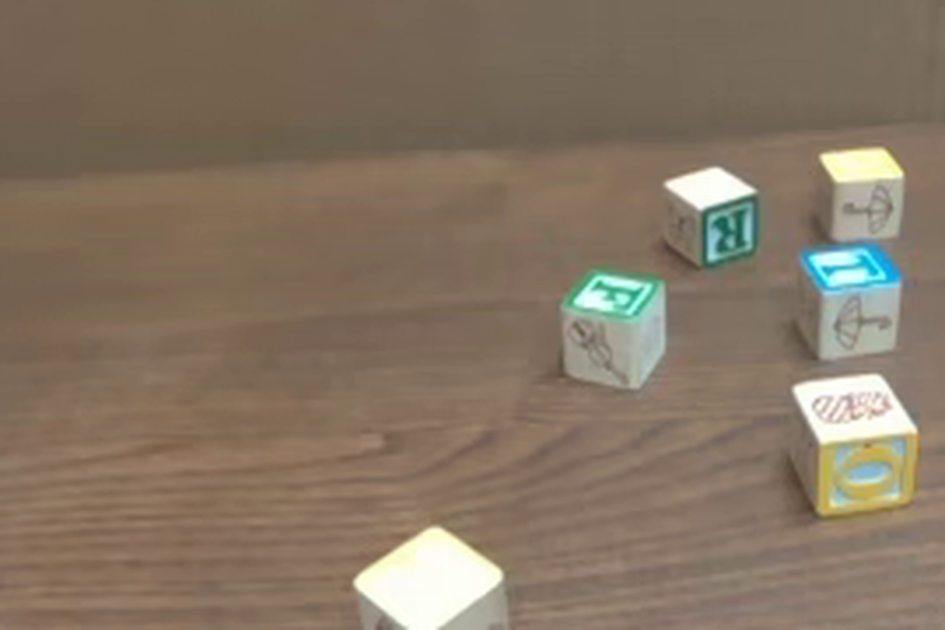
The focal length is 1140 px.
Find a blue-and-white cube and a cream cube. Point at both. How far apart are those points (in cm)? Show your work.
Blue-and-white cube: pixel (852, 281), depth ~ 41.6 cm
Cream cube: pixel (432, 593), depth ~ 29.6 cm
Gap in the image plane ~ 16.6 cm
Depth gap = 41.6 - 29.6 = 12.0 cm
Total distance = sqrt(gap in the image plane**2 + depth gap**2) = sqrt(16.6**2 + 12.0**2) = 20.5 cm
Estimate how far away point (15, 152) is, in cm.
67.5
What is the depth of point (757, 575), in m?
0.335
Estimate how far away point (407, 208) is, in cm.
57.4
